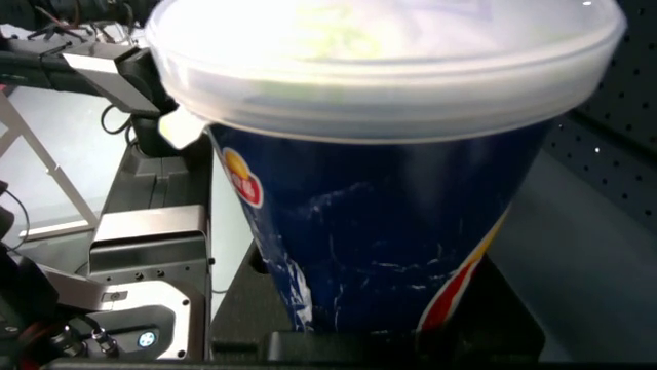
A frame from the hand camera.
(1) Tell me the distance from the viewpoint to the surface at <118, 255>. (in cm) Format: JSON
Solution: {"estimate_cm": 43.2}
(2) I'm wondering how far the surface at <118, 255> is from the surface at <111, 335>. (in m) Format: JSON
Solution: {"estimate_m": 0.103}
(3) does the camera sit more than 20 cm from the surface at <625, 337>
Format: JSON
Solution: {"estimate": true}
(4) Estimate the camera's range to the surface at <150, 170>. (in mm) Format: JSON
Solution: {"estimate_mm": 540}
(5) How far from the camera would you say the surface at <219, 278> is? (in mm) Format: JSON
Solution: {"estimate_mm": 456}
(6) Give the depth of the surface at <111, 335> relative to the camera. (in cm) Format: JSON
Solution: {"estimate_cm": 36.9}
